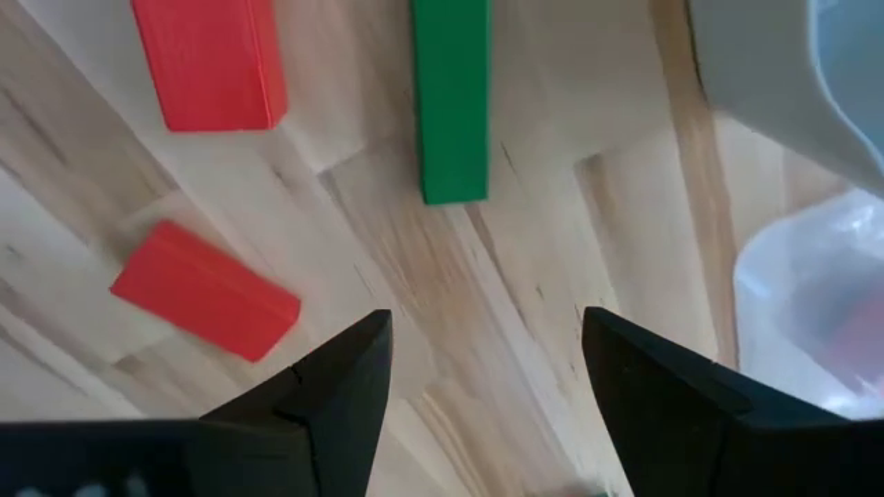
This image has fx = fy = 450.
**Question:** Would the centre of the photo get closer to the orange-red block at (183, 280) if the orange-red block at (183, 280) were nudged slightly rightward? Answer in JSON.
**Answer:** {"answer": "yes"}

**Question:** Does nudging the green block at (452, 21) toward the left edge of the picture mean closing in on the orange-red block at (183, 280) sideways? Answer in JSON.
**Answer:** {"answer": "yes"}

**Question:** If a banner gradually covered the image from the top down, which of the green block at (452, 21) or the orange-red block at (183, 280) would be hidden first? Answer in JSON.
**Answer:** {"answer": "the green block"}

